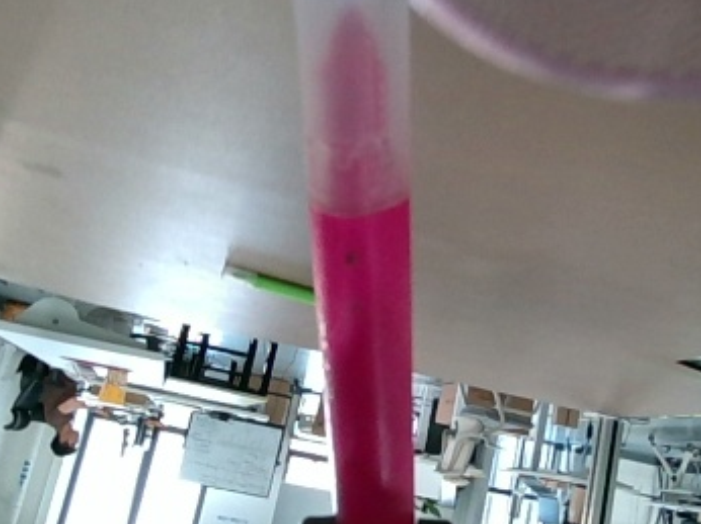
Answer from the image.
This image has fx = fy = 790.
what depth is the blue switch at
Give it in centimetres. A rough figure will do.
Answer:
no blue switch visible
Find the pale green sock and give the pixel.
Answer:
no pale green sock in view
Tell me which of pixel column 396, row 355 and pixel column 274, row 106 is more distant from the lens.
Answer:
pixel column 274, row 106
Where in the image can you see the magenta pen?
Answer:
column 357, row 298
